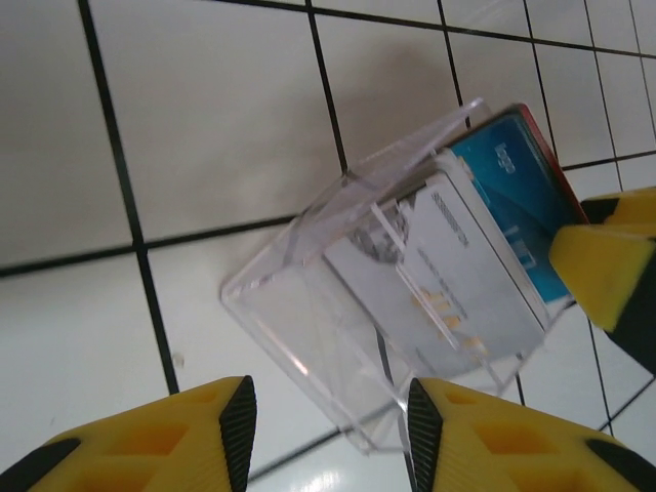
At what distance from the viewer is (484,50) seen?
271 millimetres

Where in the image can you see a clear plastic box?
(308, 297)

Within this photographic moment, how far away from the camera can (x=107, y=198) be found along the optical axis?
0.144m

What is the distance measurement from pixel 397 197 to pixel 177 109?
0.306 ft

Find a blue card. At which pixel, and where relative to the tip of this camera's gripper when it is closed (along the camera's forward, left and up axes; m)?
(513, 195), offset (0.065, -0.072, 0.055)

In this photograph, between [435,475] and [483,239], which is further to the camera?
[483,239]

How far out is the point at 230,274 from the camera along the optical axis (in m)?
0.166

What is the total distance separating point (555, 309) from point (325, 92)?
0.145 meters

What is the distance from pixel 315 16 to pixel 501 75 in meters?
0.150

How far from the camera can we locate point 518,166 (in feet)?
0.509

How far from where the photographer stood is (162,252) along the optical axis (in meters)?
0.153

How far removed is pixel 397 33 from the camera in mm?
229

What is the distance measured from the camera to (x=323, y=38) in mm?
201

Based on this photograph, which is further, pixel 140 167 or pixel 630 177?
pixel 630 177

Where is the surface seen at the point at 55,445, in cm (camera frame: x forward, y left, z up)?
(6.2, 4.2, -3.0)

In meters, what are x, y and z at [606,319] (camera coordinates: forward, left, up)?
(0.133, -0.093, -0.023)

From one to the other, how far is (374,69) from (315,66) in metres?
0.038

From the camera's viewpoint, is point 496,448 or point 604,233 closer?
point 496,448

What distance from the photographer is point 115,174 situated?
5.76 inches
